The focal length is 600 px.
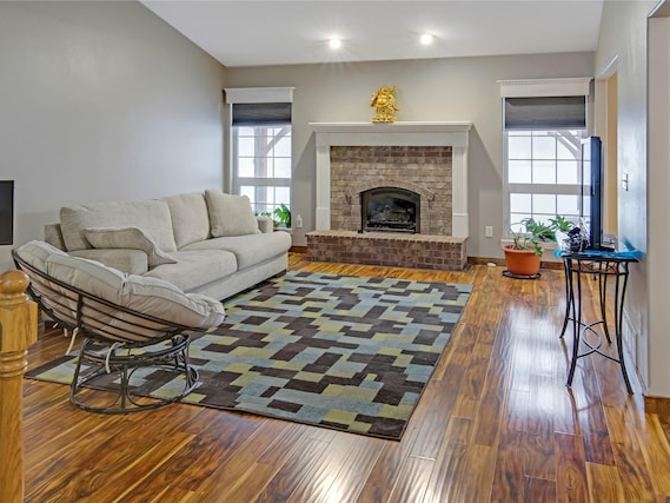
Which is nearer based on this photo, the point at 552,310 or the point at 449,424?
the point at 449,424

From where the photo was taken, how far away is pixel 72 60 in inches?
212

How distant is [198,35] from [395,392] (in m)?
5.50

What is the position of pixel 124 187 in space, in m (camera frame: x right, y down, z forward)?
(-2.19, -0.66, 6.18)

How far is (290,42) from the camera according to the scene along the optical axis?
720 cm

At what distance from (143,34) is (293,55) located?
6.56 ft

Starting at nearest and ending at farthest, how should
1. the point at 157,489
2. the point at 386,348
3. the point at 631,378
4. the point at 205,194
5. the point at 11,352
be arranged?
1. the point at 11,352
2. the point at 157,489
3. the point at 631,378
4. the point at 386,348
5. the point at 205,194

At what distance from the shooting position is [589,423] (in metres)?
2.85

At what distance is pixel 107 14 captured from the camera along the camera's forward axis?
579 cm

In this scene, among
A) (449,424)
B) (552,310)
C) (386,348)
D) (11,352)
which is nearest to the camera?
(11,352)

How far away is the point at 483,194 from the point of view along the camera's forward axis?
7.33 meters

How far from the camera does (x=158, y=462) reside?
2.47 meters

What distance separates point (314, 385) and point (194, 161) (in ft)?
16.1

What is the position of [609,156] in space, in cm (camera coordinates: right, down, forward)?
(277, -96, 603)

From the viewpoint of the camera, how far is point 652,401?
2963 millimetres

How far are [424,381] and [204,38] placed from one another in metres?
5.45

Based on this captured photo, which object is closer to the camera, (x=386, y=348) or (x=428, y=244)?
(x=386, y=348)

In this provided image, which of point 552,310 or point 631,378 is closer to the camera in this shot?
point 631,378

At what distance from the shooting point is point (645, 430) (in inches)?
109

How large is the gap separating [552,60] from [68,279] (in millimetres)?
5988

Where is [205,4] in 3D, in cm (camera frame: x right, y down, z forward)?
(-135, -258, 622)

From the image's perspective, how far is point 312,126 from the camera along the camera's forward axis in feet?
25.4

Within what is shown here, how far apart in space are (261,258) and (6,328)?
442cm
